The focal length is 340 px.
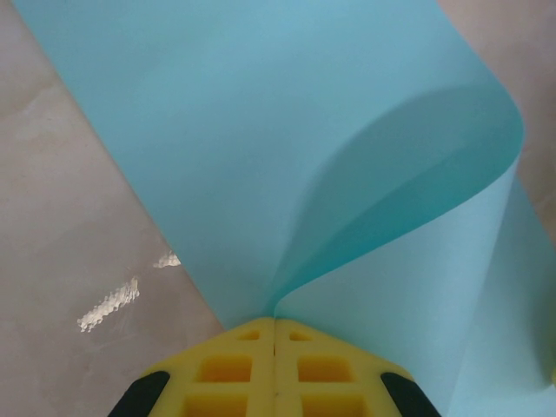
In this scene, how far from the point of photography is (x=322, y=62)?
90 mm

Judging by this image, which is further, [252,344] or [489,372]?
[489,372]

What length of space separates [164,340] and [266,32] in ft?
0.28

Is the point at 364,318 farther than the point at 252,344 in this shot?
Yes

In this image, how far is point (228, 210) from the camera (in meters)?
0.09

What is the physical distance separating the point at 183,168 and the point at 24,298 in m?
0.05

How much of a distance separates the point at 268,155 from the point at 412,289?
2.18 inches

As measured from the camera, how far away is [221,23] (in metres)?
0.09

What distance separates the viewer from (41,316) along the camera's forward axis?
8.8 centimetres

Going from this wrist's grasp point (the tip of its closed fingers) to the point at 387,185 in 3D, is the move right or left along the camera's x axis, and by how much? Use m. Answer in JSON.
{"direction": "right", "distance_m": 0.031}

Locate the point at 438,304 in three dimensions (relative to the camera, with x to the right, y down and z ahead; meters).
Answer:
(0.048, 0.027, 0.097)

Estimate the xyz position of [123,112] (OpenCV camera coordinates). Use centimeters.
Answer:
(-3.7, -2.5, 8.5)

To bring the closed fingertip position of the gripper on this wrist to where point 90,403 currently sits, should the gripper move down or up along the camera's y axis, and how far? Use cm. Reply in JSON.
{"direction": "down", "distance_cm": 1.7}

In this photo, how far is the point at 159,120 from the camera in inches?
3.39

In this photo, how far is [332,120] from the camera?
9.2cm

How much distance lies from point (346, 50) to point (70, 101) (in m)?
0.07

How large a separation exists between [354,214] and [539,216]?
0.06m

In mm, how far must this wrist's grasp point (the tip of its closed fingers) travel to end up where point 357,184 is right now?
47

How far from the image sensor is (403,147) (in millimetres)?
95

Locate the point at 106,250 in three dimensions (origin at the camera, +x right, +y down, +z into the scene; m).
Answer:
(-0.043, 0.010, 0.088)

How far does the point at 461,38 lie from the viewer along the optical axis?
9.4 centimetres

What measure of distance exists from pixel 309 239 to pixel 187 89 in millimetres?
50

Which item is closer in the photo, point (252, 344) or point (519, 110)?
point (252, 344)

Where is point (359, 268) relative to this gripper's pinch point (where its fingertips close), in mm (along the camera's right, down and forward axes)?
(23, -19, 1)

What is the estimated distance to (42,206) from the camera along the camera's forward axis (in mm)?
85
